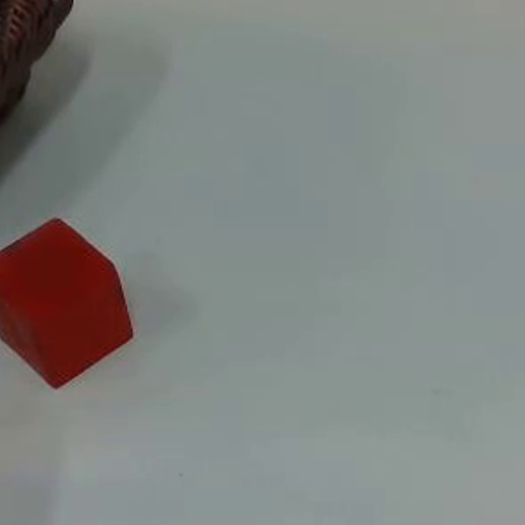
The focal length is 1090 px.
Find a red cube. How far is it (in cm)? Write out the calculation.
Position in the image: (52, 291)
Endpoints: (17, 242), (96, 361)
Size in the image = √((96 - 17)² + (361 - 242)²) = 143 px
Actual size ≈ 6.6 cm
Distance = focal length · actual size / size in the image = 1090 · 6.6 / 143 = 50.3 cm
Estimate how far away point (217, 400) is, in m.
0.498
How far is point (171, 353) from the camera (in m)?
0.519
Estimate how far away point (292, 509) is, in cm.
45.6
